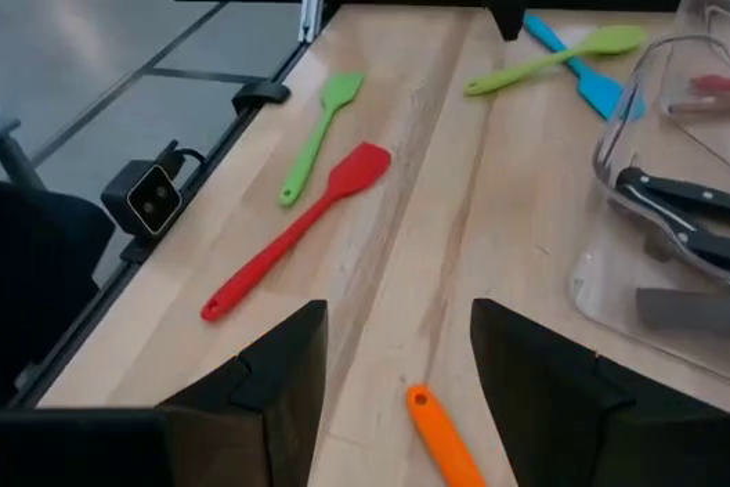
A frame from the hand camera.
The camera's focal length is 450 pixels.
Q: If the photo were rotated 180 degrees, which side of the blue spatula at [599, 90] would the red spatula at [360, 169] be on, right or left?
A: Right.
Q: After mirroring the image left-to-right, which would appear higher, the red spatula at [360, 169] or the orange spatula at [445, 446]?
A: The red spatula.
Q: Would moving the gripper rightward in the image take it from the orange spatula at [445, 446] toward the blue spatula at [599, 90]?
A: Yes.
Q: A helper must lay a rope straight from the camera to one object. Which requires the shortest rope, the orange spatula at [445, 446] or the red spatula at [360, 169]?
A: The orange spatula.
Q: If the screen darkens row by row starting at the top, which of the blue spatula at [599, 90] or the orange spatula at [445, 446] goes dark first?
A: The blue spatula.
Q: Suppose a lens blur is added that grows stronger with distance from the camera. Which of the blue spatula at [599, 90] or the orange spatula at [445, 446] would be less blurred?
A: The orange spatula.
